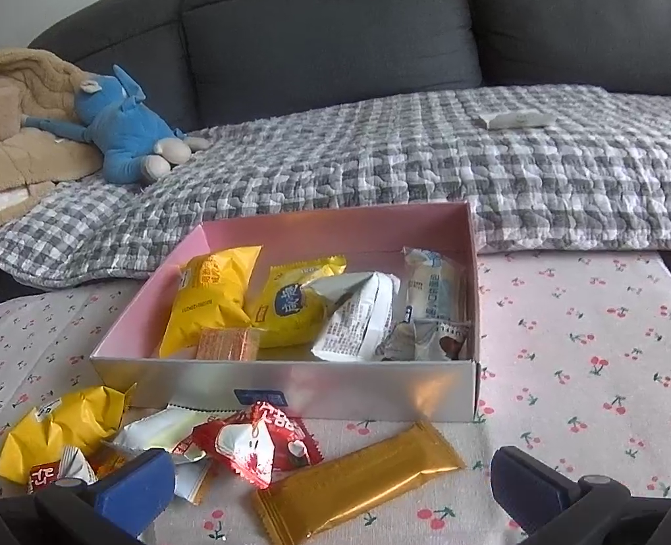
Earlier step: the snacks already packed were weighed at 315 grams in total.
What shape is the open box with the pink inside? Rectangular
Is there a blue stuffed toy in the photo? Yes, there is.
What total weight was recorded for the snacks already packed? The recorded total weight was 315 grams.
which one is more distant the spot at pixel (637, 22) or the cherry-print cloth at (600, 391)
Return JSON. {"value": "spot at pixel (637, 22)"}
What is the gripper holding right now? The gripper is not holding anything; its jaws are open.
